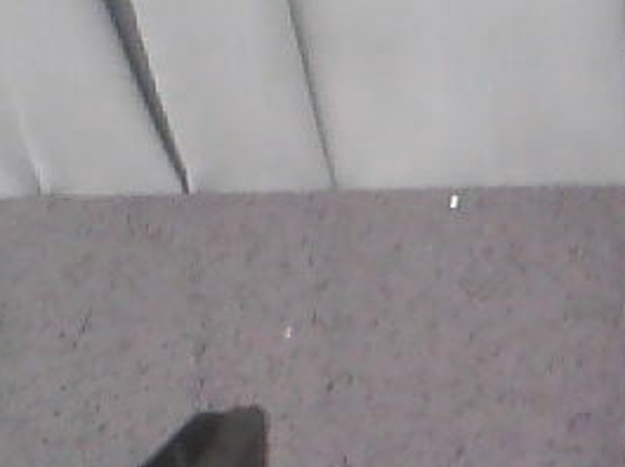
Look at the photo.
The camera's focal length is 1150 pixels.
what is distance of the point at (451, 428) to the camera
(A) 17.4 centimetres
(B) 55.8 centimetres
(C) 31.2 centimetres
(B)
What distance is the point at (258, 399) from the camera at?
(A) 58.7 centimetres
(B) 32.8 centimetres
(A)
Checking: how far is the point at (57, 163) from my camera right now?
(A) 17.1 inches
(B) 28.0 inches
(B)
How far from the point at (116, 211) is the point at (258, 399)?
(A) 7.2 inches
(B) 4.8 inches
(A)
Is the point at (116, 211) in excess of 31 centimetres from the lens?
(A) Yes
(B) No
(A)
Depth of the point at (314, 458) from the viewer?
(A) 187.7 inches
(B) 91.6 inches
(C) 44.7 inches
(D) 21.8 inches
(D)
